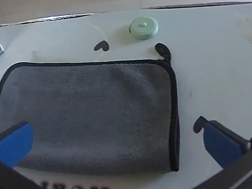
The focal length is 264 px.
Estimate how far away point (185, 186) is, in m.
0.294
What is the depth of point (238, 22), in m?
0.456
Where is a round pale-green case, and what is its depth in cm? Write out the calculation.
Location: (143, 28)
Opposite edges: (129, 28), (158, 28)
Apparent size = 158 − 129 = 29 px
True size ≈ 5.3 cm
Distance from the camera = focal length × true size / apparent size = 264 × 5.3 / 29 = 48.2 cm
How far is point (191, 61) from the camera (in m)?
0.421
